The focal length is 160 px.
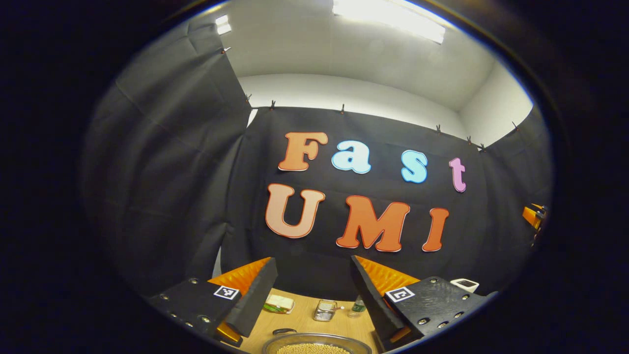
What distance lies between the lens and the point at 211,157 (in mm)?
683

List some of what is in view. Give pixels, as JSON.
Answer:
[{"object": "pot", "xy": [317, 344]}, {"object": "bench", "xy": [300, 321]}]

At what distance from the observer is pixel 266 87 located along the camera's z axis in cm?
162.6

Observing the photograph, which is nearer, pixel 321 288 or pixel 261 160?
pixel 321 288

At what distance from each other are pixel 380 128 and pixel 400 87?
1.455m

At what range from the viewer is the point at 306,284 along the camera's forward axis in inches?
24.75

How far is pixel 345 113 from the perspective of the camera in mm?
1016

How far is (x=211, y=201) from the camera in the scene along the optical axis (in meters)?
0.675

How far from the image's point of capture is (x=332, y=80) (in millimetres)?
1620

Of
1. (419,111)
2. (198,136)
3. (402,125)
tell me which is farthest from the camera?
(419,111)

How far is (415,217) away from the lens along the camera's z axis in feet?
2.189

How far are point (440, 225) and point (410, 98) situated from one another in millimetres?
1805

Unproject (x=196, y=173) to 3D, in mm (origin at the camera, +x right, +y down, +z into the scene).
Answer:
(-564, -29, 590)

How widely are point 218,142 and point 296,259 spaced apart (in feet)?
2.711

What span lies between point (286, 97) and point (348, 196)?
1424 millimetres

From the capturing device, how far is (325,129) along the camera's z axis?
3.180 feet

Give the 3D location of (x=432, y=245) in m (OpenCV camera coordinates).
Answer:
(0.635, 0.404, 0.580)

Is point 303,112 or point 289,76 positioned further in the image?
point 289,76
